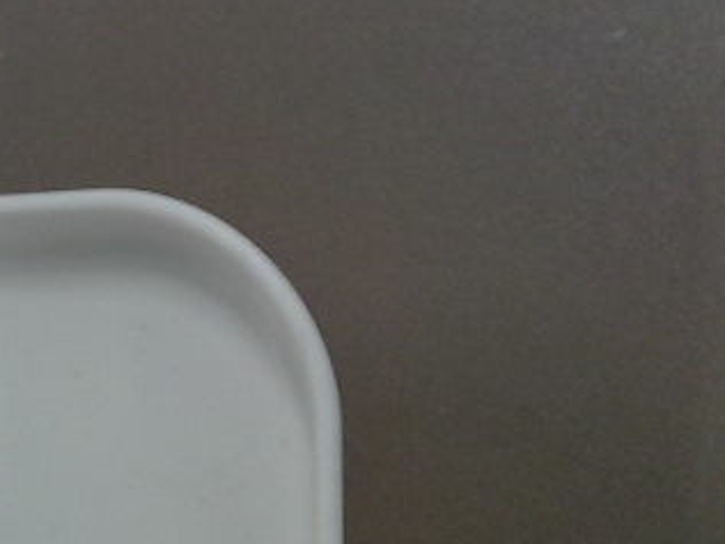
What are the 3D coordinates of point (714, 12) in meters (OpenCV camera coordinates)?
(0.058, -0.043, 0.189)

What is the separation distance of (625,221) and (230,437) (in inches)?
3.06

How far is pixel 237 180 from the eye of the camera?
0.202 m

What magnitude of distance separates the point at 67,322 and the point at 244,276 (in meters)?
0.035

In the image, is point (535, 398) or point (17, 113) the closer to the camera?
point (535, 398)

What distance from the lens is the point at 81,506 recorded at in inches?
7.35

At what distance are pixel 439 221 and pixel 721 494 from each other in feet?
0.216

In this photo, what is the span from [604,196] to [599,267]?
0.040 ft

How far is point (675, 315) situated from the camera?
184 mm

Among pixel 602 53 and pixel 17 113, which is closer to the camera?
pixel 602 53

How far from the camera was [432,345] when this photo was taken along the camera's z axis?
0.625ft

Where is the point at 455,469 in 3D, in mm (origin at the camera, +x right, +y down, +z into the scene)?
(16, 35, 187)

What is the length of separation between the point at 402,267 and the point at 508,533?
0.165ft

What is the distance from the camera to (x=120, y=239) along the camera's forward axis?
0.192 meters

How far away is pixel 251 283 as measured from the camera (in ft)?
0.617

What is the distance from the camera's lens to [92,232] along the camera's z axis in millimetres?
193

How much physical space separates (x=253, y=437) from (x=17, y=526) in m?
0.047

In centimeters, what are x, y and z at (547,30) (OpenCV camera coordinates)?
(3.2, -4.2, 19.4)

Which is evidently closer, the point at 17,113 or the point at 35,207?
the point at 35,207

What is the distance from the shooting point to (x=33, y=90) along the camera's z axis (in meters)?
0.213

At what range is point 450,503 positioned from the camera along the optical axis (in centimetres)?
18.6
